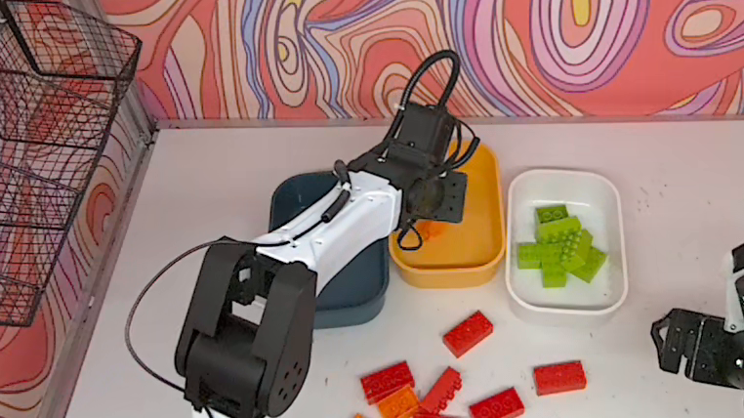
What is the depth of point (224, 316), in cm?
58.6
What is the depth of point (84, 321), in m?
1.050
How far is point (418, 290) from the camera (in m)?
1.030
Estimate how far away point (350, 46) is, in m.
1.175
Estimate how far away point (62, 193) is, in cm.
73.3
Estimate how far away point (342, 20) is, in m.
1.141
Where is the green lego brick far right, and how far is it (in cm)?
(590, 261), 101.8 cm
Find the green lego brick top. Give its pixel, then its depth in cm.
(567, 231), 106.3 cm
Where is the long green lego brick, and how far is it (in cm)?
(529, 256), 104.7 cm
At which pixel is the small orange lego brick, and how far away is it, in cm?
(393, 407), 89.9 cm
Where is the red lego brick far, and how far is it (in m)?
(465, 335), 0.969 m
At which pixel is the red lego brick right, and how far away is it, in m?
(565, 377), 0.924 m
